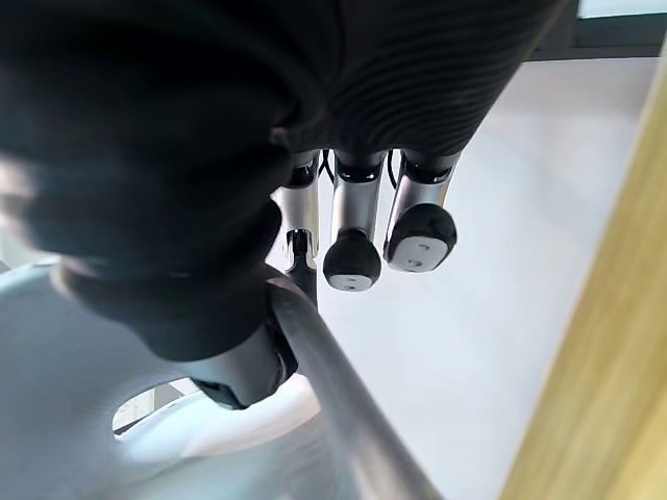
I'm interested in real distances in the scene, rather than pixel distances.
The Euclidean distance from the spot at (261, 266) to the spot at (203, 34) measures four centimetres.
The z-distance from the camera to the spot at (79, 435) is ten centimetres.
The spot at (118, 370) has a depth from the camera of nine centimetres.
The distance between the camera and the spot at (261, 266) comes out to seven centimetres.
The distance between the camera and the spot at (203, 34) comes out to four centimetres.
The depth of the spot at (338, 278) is fourteen centimetres.
